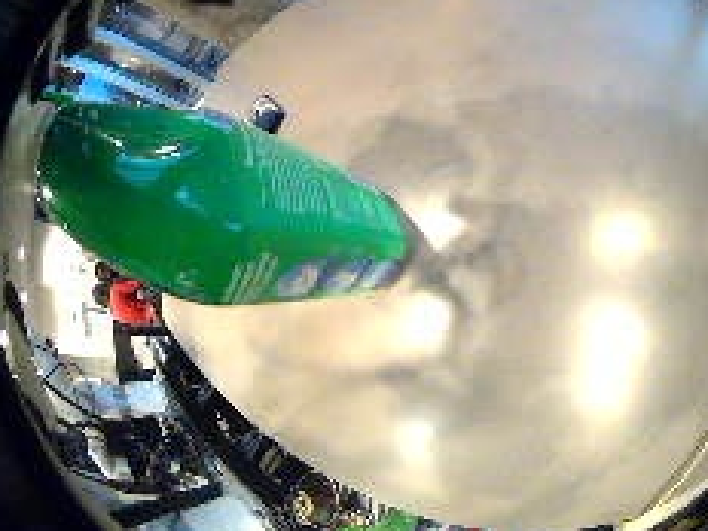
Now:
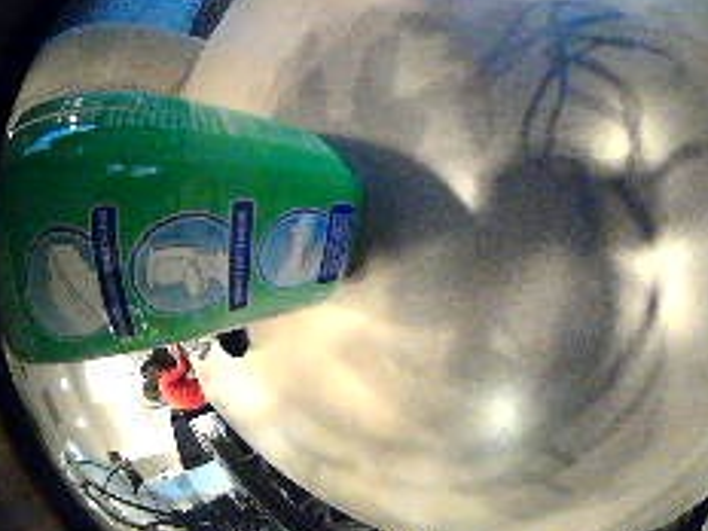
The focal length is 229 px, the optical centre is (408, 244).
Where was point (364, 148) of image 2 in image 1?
[413, 220]
